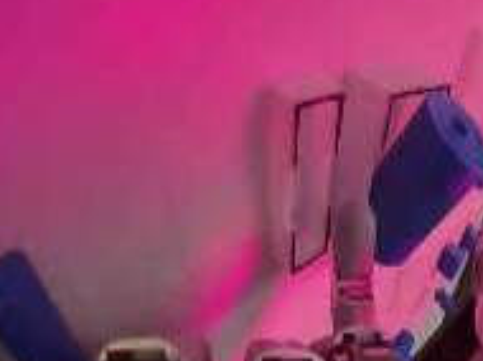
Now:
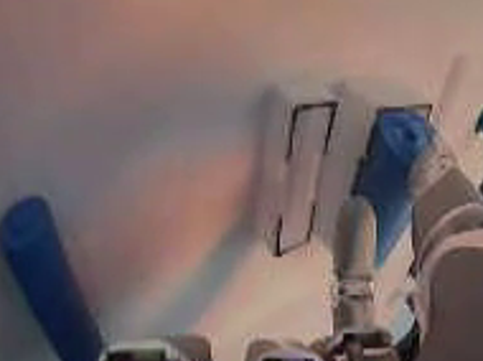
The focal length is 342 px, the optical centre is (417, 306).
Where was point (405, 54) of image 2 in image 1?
[416, 33]
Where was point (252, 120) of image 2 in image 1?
[251, 126]
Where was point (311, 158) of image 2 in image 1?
[321, 159]
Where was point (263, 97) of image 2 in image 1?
[262, 100]
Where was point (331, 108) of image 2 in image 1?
[338, 100]
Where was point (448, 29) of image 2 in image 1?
[460, 1]
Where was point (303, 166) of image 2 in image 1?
[313, 169]
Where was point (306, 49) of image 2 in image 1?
[304, 39]
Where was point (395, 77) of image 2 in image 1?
[407, 60]
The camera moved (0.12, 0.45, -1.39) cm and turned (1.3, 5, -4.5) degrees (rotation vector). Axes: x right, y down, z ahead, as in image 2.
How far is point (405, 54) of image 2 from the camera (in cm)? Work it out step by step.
In image 1: (416, 33)
Lens distortion: too large to triangulate
Estimated depth ~ 14.0 cm
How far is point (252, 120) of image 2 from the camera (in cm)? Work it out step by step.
In image 1: (251, 126)
Lens distortion: too large to triangulate
Estimated depth ~ 10.1 cm
